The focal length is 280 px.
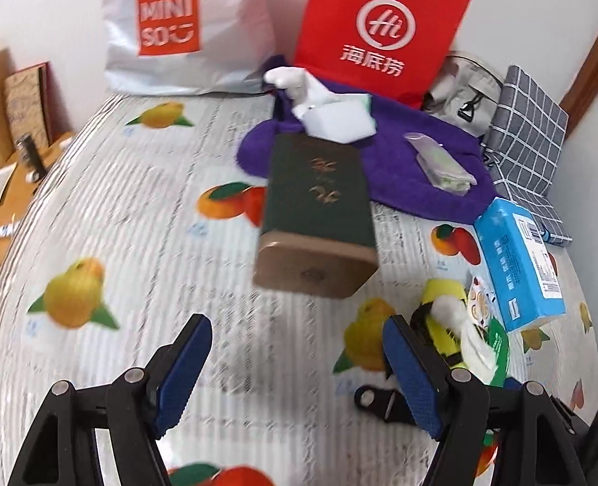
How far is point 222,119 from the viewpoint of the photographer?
32.0cm

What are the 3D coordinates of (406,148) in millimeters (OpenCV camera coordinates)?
(159, -139, 376)

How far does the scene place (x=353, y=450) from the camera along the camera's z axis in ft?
0.518

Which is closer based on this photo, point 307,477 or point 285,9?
point 307,477

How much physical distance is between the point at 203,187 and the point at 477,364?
291 millimetres

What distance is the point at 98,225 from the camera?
0.672 ft

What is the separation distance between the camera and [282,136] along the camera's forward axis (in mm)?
227

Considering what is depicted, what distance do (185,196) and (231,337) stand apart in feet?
0.449

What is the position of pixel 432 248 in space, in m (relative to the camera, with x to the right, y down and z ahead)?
(0.146, 0.006, 0.284)

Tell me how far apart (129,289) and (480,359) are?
282 millimetres

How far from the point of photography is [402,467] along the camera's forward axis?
15.3cm

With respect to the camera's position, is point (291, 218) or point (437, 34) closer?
point (291, 218)

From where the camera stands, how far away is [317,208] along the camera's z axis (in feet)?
0.616

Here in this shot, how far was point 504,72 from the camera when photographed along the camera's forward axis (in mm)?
334

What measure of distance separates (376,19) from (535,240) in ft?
1.200

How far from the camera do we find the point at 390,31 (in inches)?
12.01

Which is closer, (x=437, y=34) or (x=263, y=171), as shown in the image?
(x=263, y=171)

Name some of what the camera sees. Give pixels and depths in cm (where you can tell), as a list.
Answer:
- yellow pouch [443, 322]: 19.4 cm
- purple towel [398, 165]: 34.1 cm
- white shopping bag [179, 15]
- red bag [382, 15]: 28.5 cm
- white sponge [341, 122]: 28.9 cm
- dark green box [318, 206]: 18.9 cm
